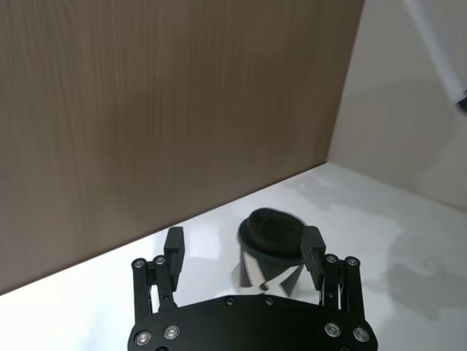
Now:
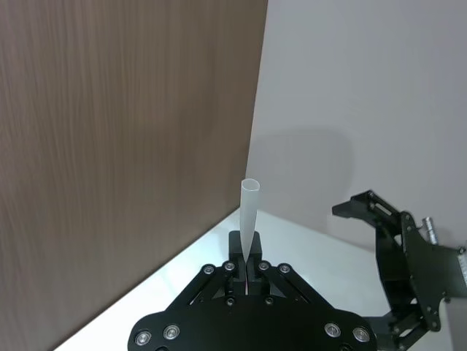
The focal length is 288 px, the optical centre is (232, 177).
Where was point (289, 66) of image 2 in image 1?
[391, 16]
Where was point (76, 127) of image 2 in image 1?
[210, 37]
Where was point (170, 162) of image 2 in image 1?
[272, 94]
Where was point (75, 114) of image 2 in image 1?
[211, 25]
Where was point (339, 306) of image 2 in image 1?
[432, 248]
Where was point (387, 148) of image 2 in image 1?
out of view
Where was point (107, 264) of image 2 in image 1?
[215, 172]
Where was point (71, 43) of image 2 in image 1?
out of view
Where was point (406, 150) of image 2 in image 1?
out of view
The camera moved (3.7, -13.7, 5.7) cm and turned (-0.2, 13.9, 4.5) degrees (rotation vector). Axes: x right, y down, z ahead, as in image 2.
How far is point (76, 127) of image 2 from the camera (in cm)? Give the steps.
Same point in image 1: (210, 37)
Lens distortion: small
With the camera's turn undone = (210, 37) rotated by (0.2, -13.9, -4.5) degrees = (125, 33)
Disparity in y = 33 − 127 = -94 px
Pixels from centre = 33 − 177 = -144 px
Depth = (focal length × move down − pixels from centre × move ahead) ÷ disparity = (288 × (-13.7) − (-144) × 5.7) ÷ (-94) = (-3945.6 − (-820.8)) ÷ (-94) = -3124.8 ÷ (-94) = 33.2 cm
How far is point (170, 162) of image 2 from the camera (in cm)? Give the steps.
Same point in image 1: (272, 94)
Lens distortion: small
With the camera's turn undone = (272, 94) rotated by (0.2, -13.9, -4.5) degrees = (195, 93)
Disparity in y = 93 − 162 = -69 px
Pixels from centre = 93 − 177 = -84 px
Depth = (focal length × move down − pixels from centre × move ahead) ÷ disparity = (288 × (-13.7) − (-84) × 5.7) ÷ (-69) = (-3945.6 − (-478.8)) ÷ (-69) = -3466.8 ÷ (-69) = 50.2 cm
